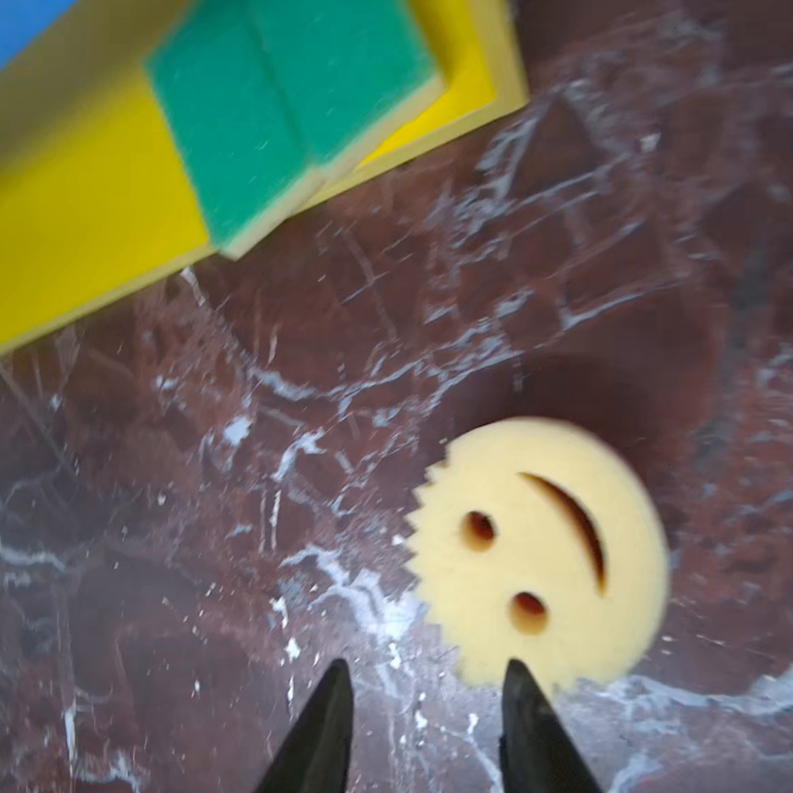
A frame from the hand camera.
With x set to the smiley sponge seen at x=536, y=544's center column, would img[:, :x] contain the green sponge seen at x=352, y=64's center?
1. no
2. yes
Answer: 2
If I stand where the camera is, which way do I move my hand to go from the green sponge seen at x=352, y=64 to the smiley sponge seen at x=536, y=544, left or right?
1. left
2. right
Answer: 2
